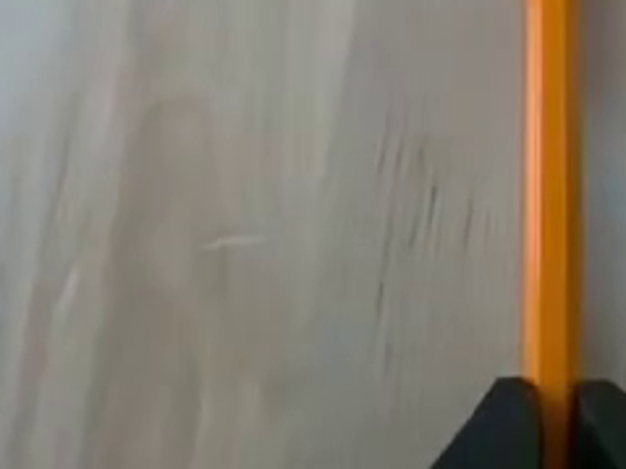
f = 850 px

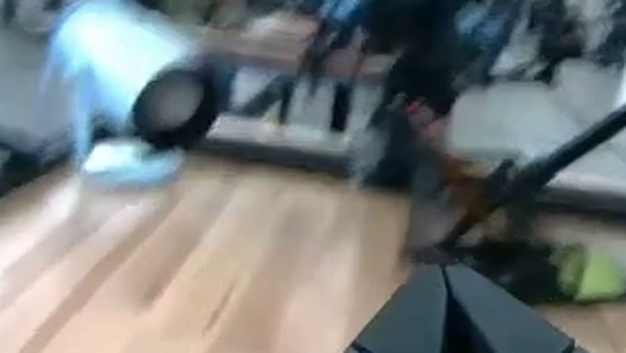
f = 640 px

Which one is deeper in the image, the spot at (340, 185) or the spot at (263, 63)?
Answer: The spot at (263, 63)
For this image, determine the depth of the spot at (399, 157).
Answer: About 75.4 cm
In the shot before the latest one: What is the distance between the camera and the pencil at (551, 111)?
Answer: About 11.0 cm
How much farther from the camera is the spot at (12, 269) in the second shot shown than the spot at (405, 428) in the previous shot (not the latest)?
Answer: 38.4 cm
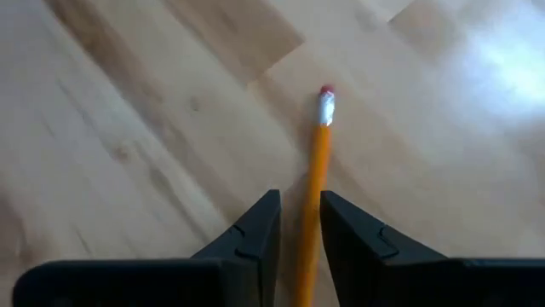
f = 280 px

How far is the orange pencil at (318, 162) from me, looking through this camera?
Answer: About 12.5 cm
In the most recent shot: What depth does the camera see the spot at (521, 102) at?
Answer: About 15.2 cm
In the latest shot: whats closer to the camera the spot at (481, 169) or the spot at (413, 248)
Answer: The spot at (413, 248)
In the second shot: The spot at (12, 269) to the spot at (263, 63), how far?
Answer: About 136.1 cm
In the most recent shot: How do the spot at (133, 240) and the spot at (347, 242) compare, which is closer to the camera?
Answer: The spot at (347, 242)
